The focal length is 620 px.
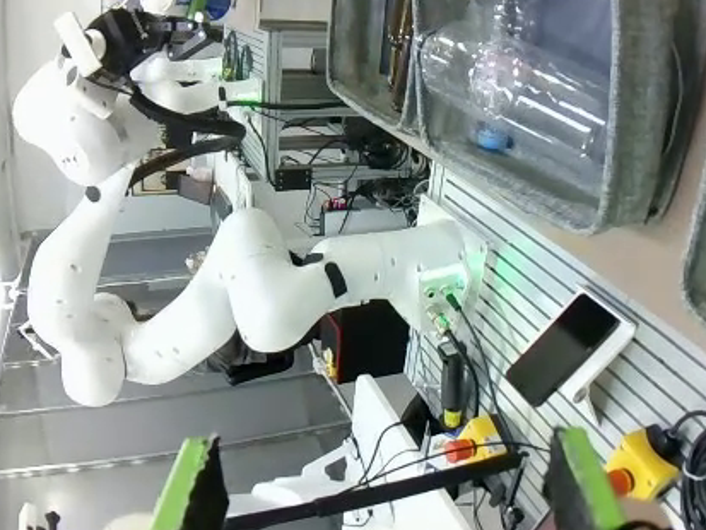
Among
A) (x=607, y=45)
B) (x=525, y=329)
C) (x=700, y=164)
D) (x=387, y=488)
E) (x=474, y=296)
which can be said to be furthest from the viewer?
(x=474, y=296)

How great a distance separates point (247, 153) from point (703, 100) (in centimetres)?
221.9

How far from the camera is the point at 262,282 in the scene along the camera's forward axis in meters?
0.897

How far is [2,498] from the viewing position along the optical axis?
9.489 feet

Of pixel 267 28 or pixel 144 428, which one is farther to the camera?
pixel 144 428

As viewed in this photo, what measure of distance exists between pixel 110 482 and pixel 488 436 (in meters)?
2.975

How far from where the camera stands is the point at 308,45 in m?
2.347

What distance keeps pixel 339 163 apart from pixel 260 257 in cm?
160.5

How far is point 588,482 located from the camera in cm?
10.7

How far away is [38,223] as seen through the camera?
5.064 m

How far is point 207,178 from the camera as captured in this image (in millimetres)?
3066

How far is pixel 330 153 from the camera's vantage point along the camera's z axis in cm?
250.4

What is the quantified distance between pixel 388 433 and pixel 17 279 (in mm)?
4665

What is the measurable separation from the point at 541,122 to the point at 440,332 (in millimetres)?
507

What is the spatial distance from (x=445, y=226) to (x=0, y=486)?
3192mm

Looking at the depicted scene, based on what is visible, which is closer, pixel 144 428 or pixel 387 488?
pixel 387 488

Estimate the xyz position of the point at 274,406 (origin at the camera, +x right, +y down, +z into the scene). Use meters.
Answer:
(-0.549, 0.977, 4.174)

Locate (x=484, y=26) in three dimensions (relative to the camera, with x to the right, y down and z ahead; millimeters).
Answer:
(141, -258, 620)

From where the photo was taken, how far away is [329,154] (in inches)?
98.41

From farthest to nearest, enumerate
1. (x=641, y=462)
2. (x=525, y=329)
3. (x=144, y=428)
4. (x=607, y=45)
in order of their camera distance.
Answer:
(x=144, y=428)
(x=525, y=329)
(x=641, y=462)
(x=607, y=45)

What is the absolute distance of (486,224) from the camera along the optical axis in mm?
970

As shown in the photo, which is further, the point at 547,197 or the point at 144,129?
the point at 144,129

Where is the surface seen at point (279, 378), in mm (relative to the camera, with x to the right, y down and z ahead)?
(-539, 829, 4422)
